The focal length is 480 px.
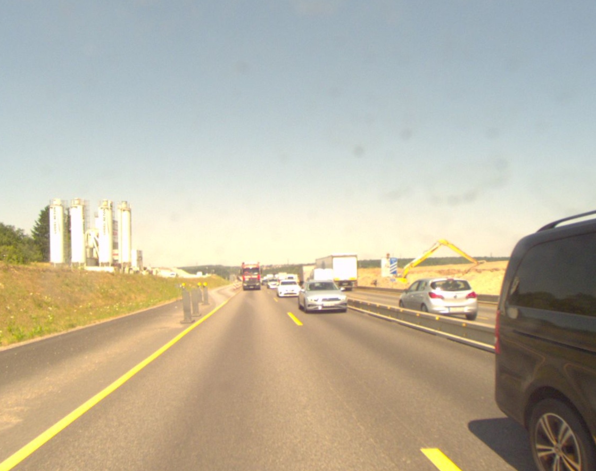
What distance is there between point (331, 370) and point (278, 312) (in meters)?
14.6

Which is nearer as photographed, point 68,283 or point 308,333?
point 308,333

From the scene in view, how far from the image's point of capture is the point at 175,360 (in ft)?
32.8

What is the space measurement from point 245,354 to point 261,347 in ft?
3.27

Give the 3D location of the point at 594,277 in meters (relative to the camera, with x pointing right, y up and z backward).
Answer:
(1.76, -0.27, -3.12)

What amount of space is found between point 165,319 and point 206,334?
736cm

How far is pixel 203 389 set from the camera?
23.7ft

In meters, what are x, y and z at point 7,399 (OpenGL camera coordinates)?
(-4.41, -2.45, -6.66)

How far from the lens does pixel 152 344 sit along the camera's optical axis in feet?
41.2

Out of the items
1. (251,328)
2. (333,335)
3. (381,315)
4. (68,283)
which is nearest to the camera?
(333,335)

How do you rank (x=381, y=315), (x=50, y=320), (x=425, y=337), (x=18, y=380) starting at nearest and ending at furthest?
1. (x=18, y=380)
2. (x=425, y=337)
3. (x=381, y=315)
4. (x=50, y=320)

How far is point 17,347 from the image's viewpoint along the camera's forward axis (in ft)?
43.5

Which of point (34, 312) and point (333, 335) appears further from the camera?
point (34, 312)

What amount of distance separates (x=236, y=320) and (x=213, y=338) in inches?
236

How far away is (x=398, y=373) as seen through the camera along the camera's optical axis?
8216 millimetres

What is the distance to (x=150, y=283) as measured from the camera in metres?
55.4

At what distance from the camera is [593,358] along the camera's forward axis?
290 cm

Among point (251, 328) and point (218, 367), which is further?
point (251, 328)

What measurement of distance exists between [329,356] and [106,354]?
5.30 m

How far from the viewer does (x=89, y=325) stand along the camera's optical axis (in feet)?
65.1

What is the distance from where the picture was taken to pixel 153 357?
10.3 m

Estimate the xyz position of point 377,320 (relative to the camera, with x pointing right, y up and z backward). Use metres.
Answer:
(2.53, -2.89, -16.51)

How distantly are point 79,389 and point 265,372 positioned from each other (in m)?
3.16
